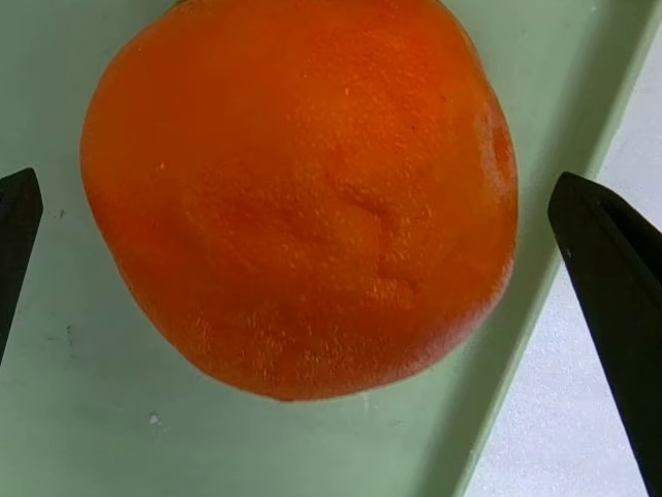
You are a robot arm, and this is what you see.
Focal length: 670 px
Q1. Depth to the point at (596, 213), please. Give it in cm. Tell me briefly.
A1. That's 11.0 centimetres.

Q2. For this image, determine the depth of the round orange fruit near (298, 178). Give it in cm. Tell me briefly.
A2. Approximately 9.4 centimetres.

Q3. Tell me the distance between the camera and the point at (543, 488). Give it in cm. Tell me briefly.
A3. Depth: 20.4 centimetres.

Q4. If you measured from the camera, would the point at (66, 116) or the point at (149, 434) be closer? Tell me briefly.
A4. I'd say the point at (66, 116).

